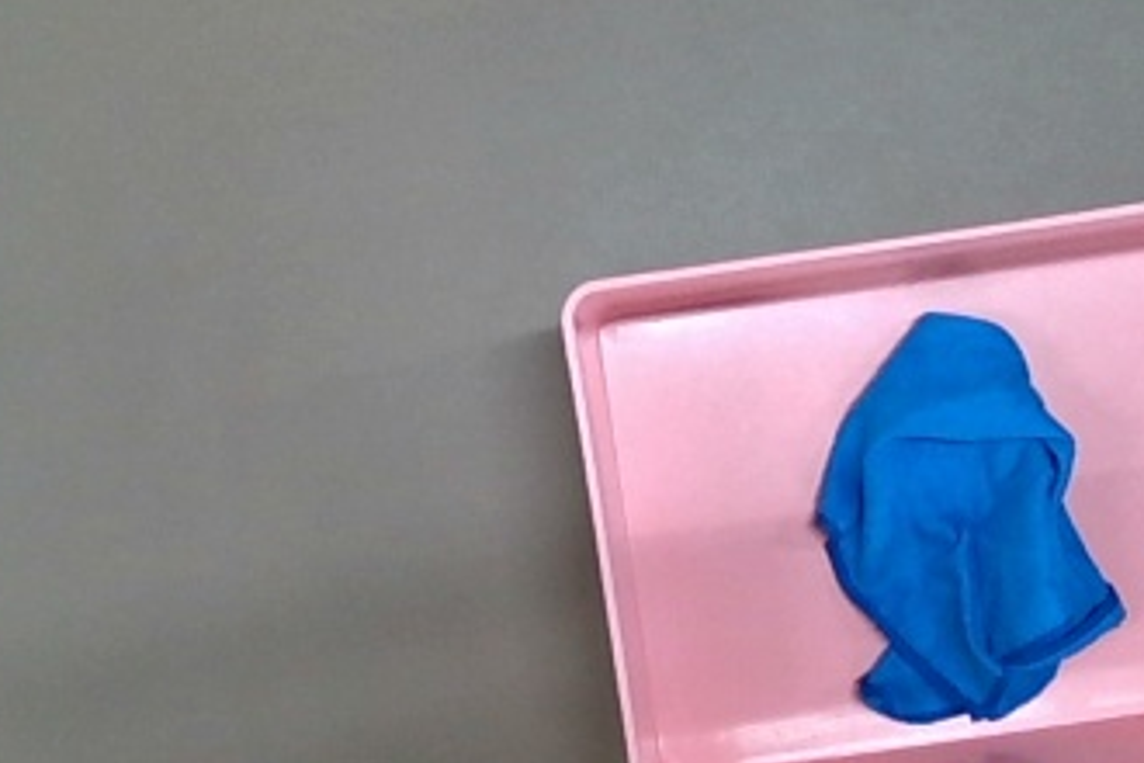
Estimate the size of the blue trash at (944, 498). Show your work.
True size ≈ 17.2 cm
Opposite edges: (897, 344), (1010, 712)
Size in pixels = √((1010 - 897)² + (712 - 344)²) = 385 px
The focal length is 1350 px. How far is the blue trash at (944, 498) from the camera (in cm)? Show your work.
Distance from the camera = focal length × true size / size in pixels = 1350 × 17.2 / 385 = 60.3 cm
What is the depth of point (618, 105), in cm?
59.0
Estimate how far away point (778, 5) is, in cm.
58.3
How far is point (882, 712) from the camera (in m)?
0.63
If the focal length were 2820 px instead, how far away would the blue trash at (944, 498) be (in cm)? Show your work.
Distance from the camera = focal length × true size / size in pixels = 2820 × 17.2 / 385 = 126.0 cm
